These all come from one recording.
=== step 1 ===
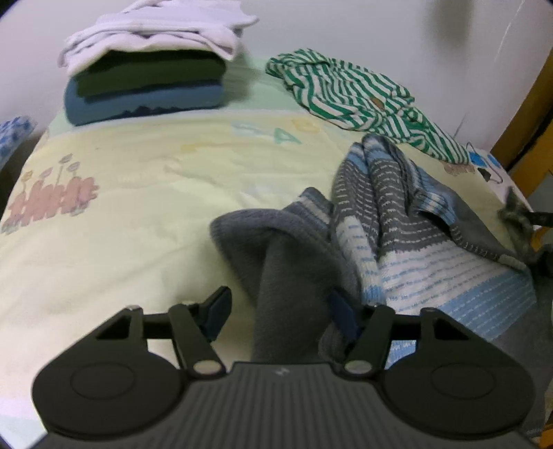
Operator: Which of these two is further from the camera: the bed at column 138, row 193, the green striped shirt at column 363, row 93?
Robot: The green striped shirt is further.
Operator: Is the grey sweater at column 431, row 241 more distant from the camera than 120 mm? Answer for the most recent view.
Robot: Yes.
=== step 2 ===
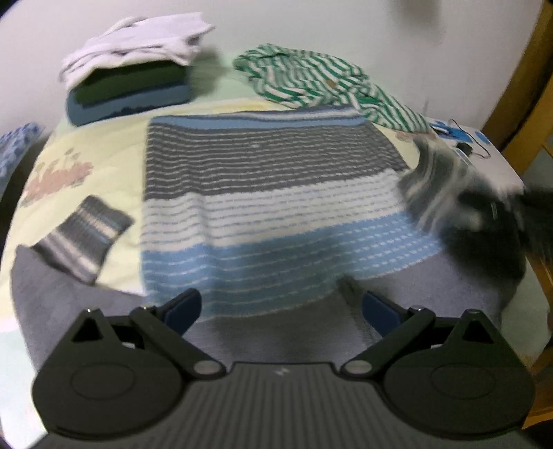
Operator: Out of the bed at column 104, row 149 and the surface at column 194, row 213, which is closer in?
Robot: The surface at column 194, row 213 is closer to the camera.
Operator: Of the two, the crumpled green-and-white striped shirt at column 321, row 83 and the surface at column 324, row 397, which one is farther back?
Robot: The crumpled green-and-white striped shirt at column 321, row 83.
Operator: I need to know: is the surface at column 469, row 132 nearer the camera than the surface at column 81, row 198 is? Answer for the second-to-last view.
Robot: No.
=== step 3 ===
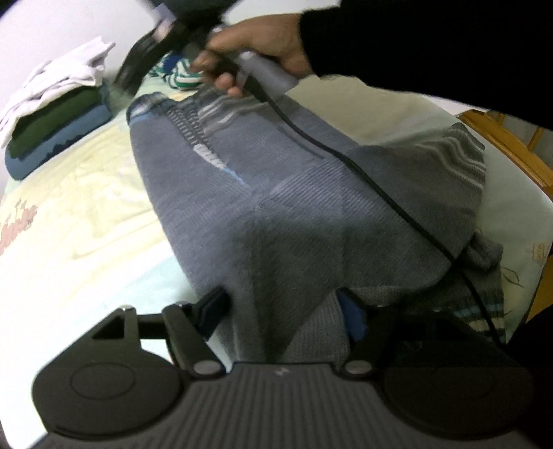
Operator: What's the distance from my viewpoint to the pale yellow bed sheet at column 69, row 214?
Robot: I'd say 217 mm.
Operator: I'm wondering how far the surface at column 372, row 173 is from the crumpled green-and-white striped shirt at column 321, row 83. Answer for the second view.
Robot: Estimated: 254 mm.
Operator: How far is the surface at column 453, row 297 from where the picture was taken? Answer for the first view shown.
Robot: Its depth is about 204 mm.
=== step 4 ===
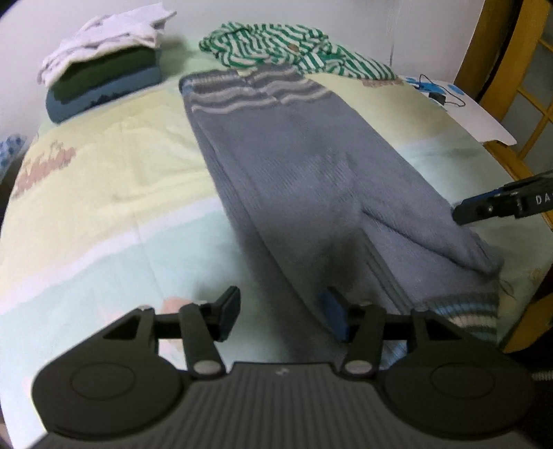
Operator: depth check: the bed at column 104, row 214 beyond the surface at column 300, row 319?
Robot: Yes.
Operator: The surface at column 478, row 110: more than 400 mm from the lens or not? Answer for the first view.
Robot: Yes.
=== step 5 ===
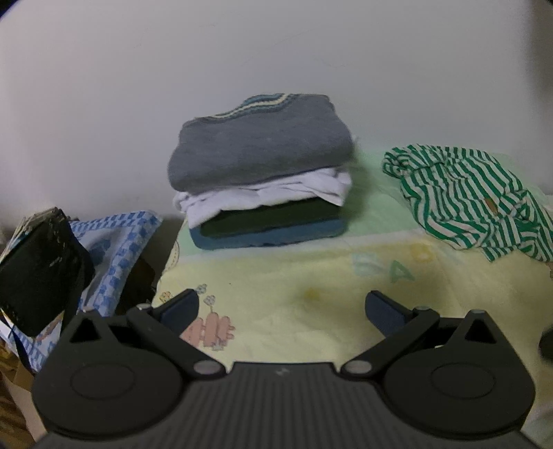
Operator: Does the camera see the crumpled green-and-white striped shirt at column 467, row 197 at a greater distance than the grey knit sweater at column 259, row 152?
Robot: Yes.
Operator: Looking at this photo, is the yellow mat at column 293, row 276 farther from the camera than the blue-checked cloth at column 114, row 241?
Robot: No.
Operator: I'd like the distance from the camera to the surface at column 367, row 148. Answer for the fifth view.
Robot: Estimated at 502 mm.
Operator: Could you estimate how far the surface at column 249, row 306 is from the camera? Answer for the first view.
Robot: Approximately 172 mm.
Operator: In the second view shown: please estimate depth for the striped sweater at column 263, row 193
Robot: About 275 mm from the camera.
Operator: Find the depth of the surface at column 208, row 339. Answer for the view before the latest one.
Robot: It's about 73 mm away.
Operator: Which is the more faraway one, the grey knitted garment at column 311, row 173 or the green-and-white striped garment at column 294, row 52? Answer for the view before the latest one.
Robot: The green-and-white striped garment, I'd say.
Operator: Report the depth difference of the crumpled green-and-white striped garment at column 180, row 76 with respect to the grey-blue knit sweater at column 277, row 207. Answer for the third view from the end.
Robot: It's 191 mm farther away.
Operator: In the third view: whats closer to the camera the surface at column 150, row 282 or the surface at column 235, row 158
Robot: The surface at column 150, row 282 is closest.
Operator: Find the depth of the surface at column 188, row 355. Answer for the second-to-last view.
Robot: 64 mm from the camera.
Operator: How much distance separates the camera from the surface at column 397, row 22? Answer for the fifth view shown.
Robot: Estimated at 311 mm.
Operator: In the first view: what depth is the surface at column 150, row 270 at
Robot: The camera is 168 mm from the surface at column 150, row 270.
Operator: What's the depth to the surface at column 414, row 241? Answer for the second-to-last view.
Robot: 212 mm.
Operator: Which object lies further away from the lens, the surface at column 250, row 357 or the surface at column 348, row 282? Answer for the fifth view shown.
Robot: The surface at column 348, row 282 is farther.
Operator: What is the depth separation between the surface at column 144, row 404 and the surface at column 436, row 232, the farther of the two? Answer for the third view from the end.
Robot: Approximately 123 mm.
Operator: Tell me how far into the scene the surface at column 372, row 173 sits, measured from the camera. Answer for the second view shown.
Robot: 326 mm.
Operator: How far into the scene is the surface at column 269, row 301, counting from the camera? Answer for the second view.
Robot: Looks like 205 mm.
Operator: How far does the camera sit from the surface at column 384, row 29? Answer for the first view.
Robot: Roughly 453 mm.
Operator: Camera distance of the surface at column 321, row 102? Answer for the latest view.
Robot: 302 mm, roughly.
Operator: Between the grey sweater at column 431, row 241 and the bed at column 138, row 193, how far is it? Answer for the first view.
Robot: It comes to 297 mm.
